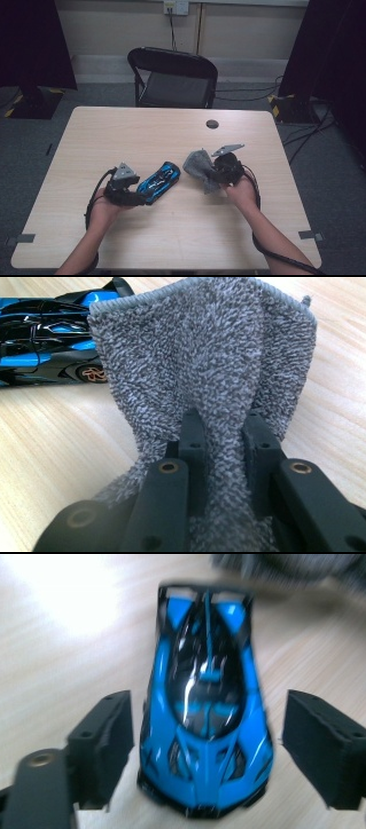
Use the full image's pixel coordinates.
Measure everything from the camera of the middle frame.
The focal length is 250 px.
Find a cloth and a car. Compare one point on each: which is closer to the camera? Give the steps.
Cloth: pixel (201, 350), depth ~ 9.2 cm
Car: pixel (24, 331), depth ~ 15.7 cm
Comparison: 9.2 < 15.7
Answer: cloth
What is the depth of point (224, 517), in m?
0.074
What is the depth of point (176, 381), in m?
0.100
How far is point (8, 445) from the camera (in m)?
0.159
